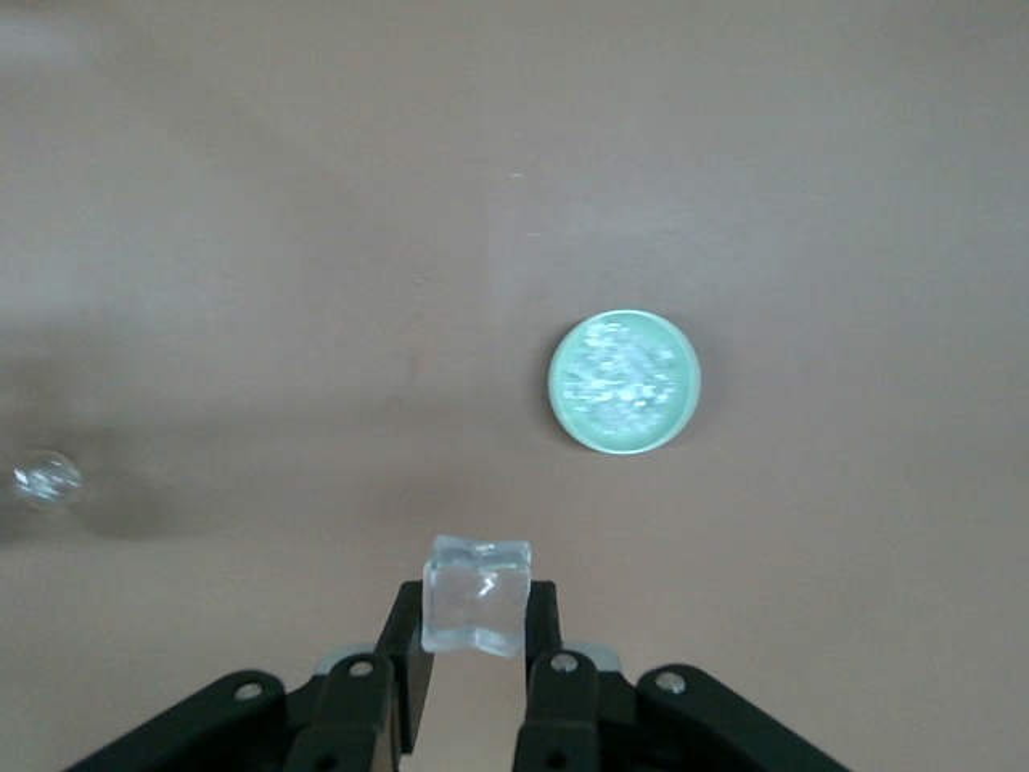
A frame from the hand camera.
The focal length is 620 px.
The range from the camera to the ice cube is 14.2 centimetres.
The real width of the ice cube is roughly 2.4 centimetres.
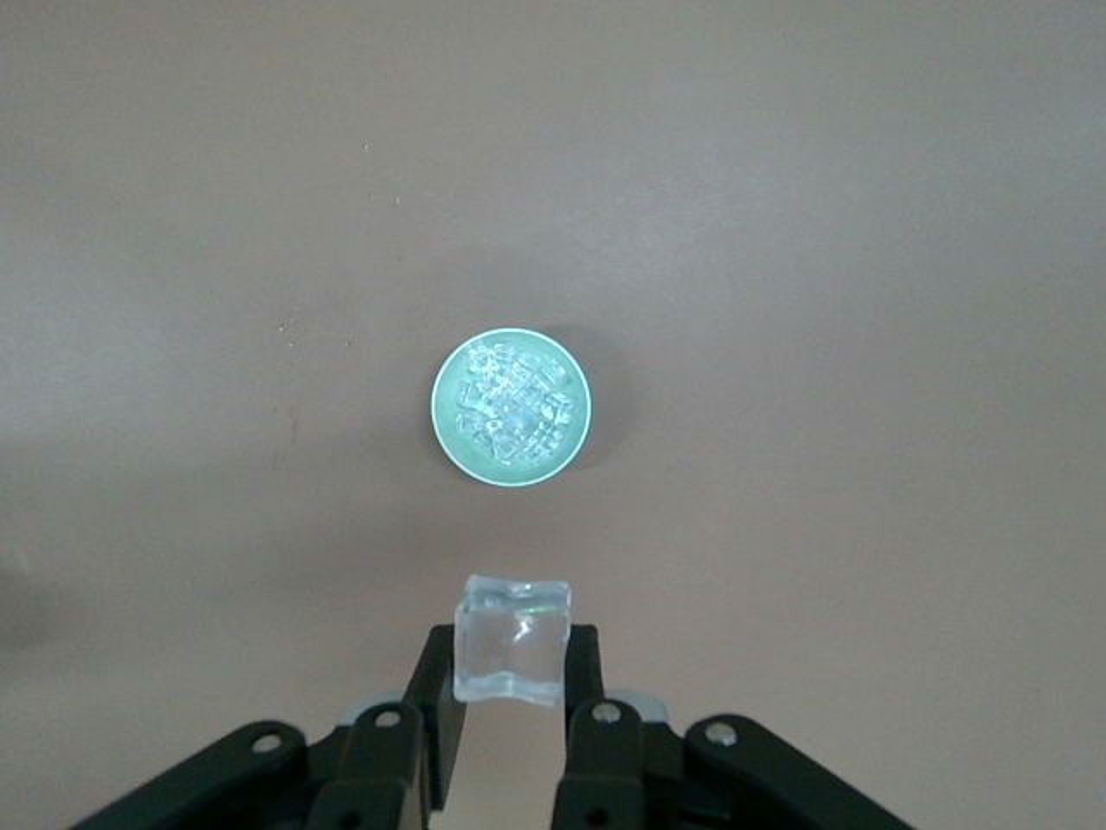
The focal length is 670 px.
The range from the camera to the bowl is 59.4 centimetres.
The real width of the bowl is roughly 13.9 centimetres.
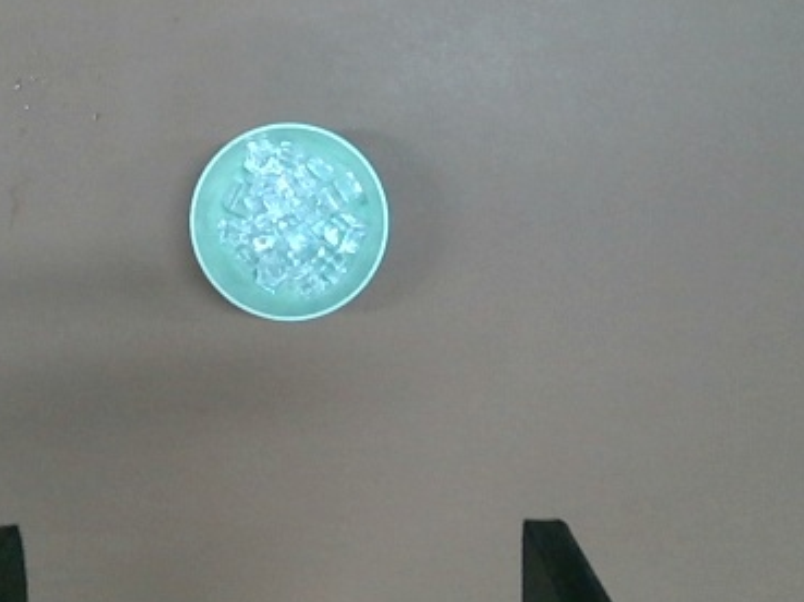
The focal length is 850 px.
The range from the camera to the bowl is 59.9 centimetres.
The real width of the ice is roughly 10.2 centimetres.
